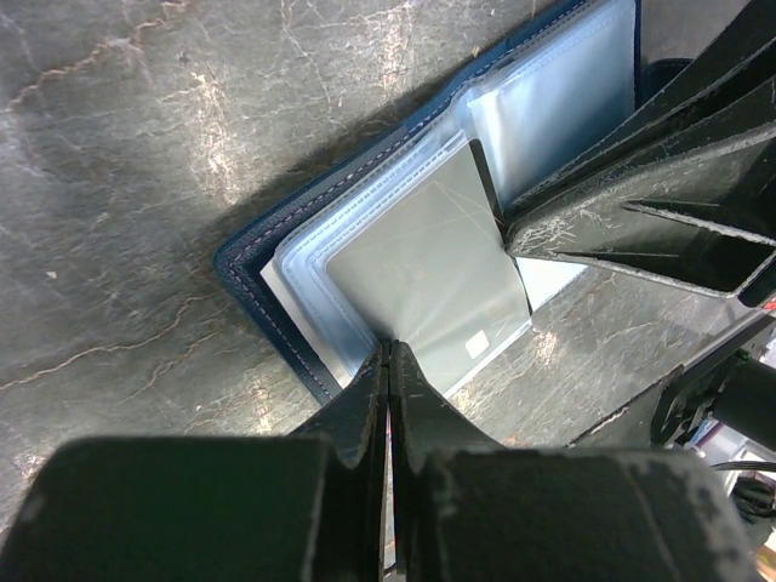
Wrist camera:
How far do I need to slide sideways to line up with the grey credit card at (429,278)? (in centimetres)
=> 1.3 centimetres right.
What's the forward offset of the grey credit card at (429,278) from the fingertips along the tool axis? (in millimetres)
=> 16 millimetres.
